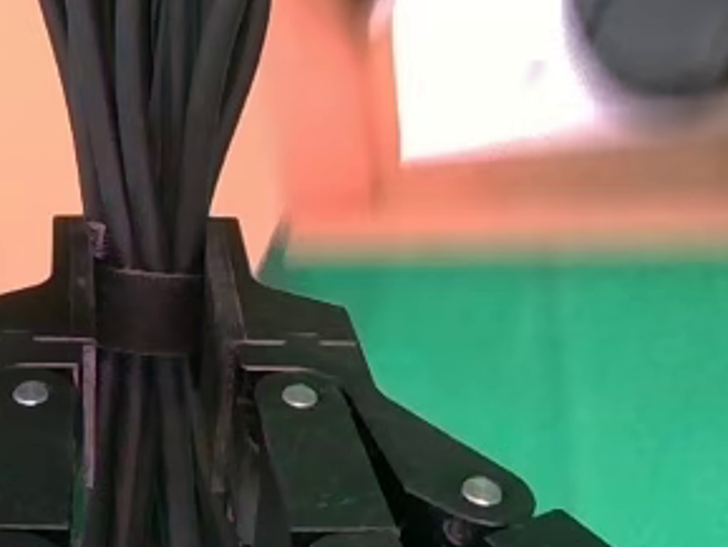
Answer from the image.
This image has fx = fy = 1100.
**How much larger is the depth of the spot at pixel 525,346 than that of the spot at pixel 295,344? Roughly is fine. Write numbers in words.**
Twenty-five centimetres.

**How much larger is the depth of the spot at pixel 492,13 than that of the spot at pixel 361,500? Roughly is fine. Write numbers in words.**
Twenty-six centimetres.

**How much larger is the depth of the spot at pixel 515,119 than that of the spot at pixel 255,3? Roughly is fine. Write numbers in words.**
Twenty-one centimetres.

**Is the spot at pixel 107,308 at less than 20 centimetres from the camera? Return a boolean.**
True

